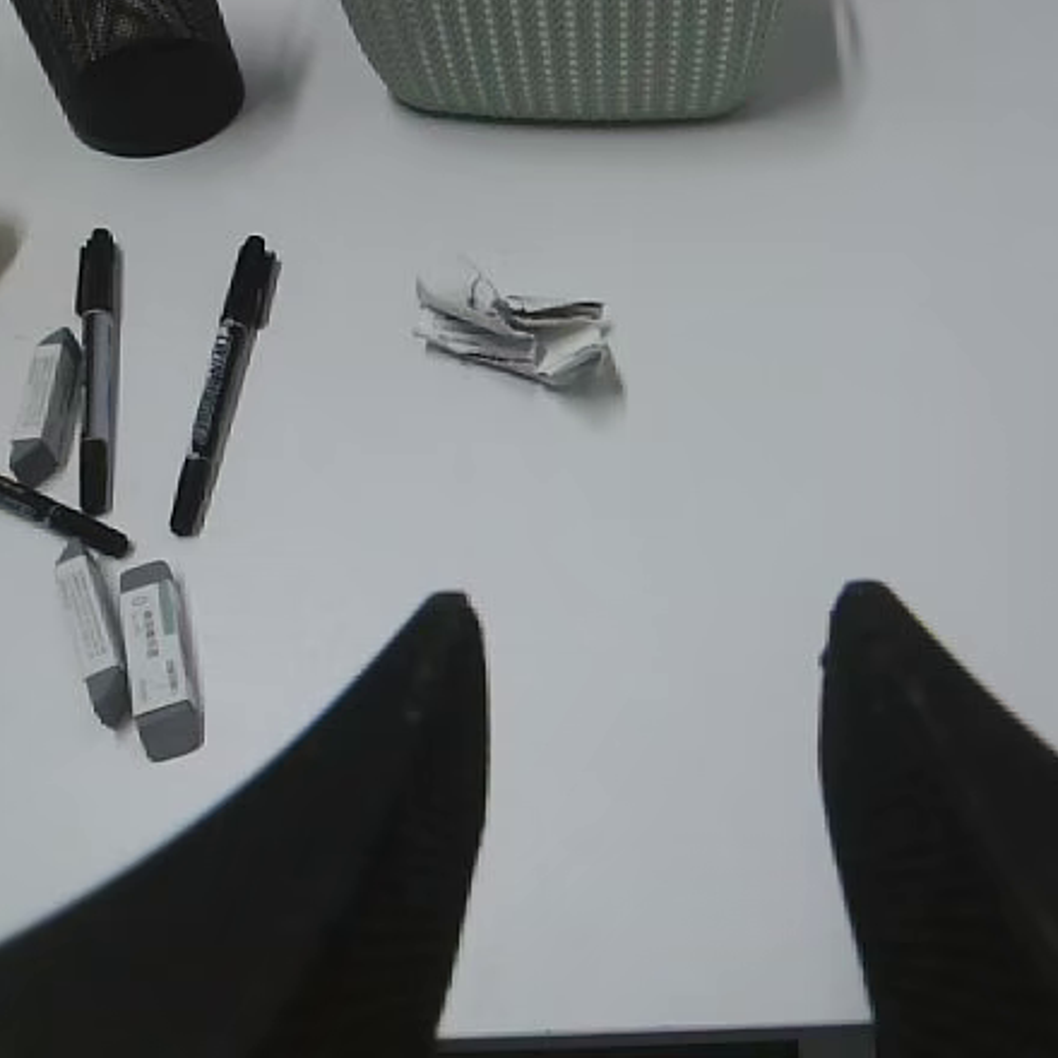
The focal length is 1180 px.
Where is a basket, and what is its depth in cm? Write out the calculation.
Pixel: (489, 10)
Edge pixels: (347, 13), (777, 13)
Size in pixels = 777 - 347 = 430 px
Real size: about 17.2 cm
Depth = focal length * real size / size in pixels = 1180 * 17.2 / 430 = 47.2 cm
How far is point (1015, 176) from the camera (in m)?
0.485
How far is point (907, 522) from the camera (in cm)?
38.2
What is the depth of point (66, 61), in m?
0.464
